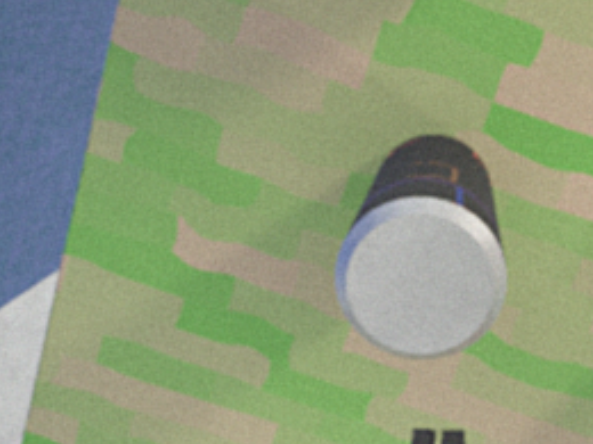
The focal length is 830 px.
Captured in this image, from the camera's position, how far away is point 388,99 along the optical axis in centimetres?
36.8

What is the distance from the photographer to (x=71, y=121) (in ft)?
2.827

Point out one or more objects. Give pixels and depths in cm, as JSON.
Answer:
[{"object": "can", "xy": [425, 253], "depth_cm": 24.5}]

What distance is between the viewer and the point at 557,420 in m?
0.391

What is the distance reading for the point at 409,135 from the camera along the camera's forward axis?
14.59 inches

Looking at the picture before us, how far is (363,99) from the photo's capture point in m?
0.371

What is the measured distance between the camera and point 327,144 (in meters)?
0.379

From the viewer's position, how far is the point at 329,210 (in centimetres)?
38.6
